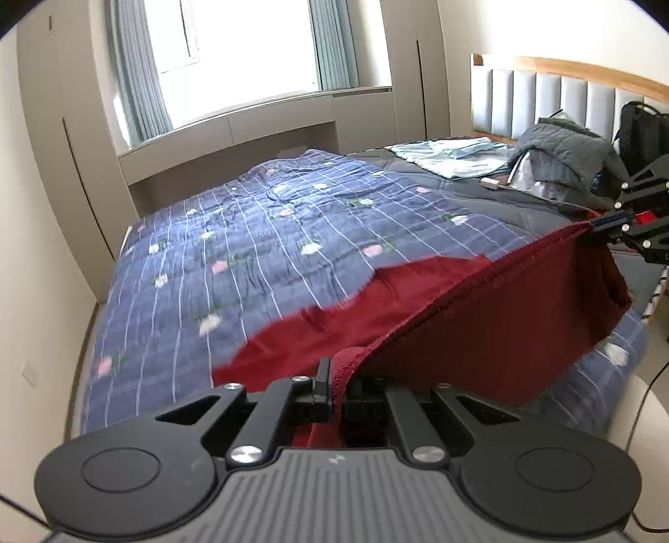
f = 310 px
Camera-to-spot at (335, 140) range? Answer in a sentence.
The range from the camera to the spot at (335, 140) is 190.1 cm.
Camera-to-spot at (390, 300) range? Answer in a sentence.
The range from the camera to the spot at (390, 300) is 49.8 cm.
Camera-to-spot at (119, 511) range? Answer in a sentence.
The range from the camera to the spot at (119, 511) is 3.4 cm.
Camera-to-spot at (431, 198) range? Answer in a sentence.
The range from the camera to the spot at (431, 198) is 81.8 cm.
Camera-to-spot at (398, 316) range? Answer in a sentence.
The range from the camera to the spot at (398, 316) is 46.7 cm.
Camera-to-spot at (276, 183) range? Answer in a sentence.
The range from the camera to the spot at (276, 183) is 115.0 cm.
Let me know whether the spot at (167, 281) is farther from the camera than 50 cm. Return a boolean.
true
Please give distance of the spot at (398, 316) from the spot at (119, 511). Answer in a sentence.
The actual distance between the spot at (398, 316) and the spot at (119, 511) is close to 45.2 cm.
